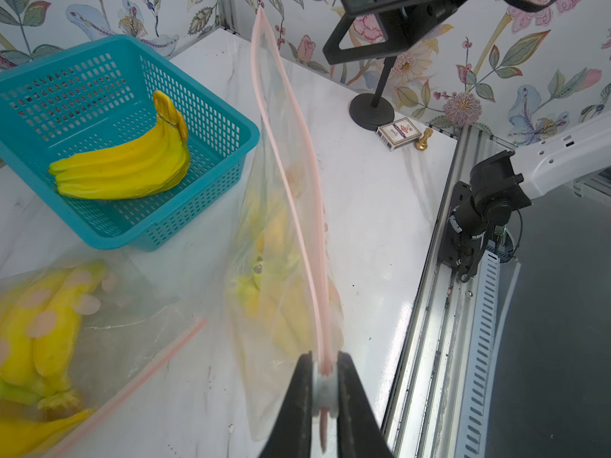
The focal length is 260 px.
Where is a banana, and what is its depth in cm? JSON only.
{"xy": [51, 346], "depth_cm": 25.5}
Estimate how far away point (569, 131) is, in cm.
34.5
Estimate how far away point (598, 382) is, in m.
0.412
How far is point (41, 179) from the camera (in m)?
0.316
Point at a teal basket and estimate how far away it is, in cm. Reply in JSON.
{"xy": [69, 104], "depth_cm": 44.8}
